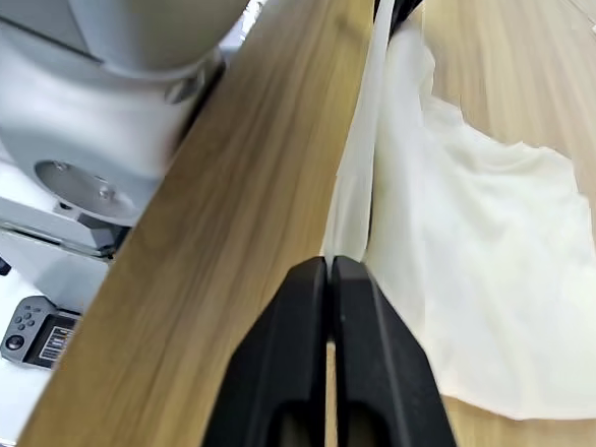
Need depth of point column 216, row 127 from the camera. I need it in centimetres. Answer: Roughly 17.7 cm.
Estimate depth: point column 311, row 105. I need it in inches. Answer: Its depth is about 8.6 in.
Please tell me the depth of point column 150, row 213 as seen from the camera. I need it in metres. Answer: About 0.140 m from the camera.
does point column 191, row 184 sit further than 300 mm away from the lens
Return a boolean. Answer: False
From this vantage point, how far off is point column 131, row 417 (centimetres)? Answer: Somewhere near 10.6 cm.
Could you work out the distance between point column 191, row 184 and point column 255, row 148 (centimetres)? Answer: Best guess: 4.6 cm.
